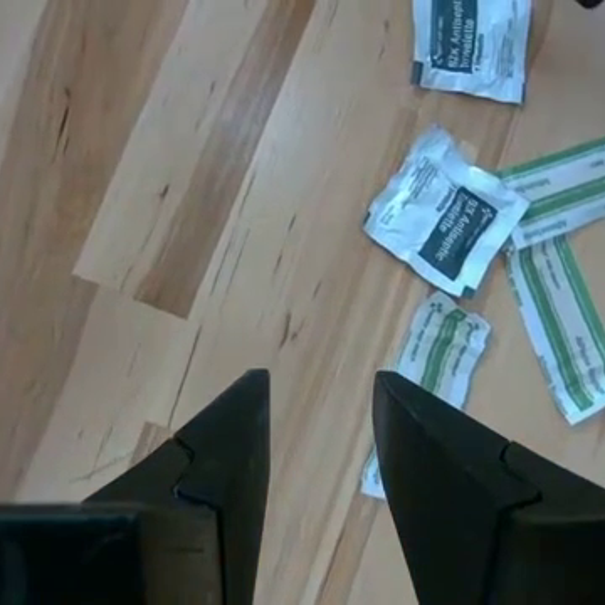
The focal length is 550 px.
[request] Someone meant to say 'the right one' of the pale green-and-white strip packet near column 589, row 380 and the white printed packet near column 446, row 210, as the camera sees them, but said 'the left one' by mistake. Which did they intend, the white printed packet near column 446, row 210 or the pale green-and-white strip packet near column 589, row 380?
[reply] The pale green-and-white strip packet
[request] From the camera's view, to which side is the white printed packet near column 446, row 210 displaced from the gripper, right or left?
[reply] Right
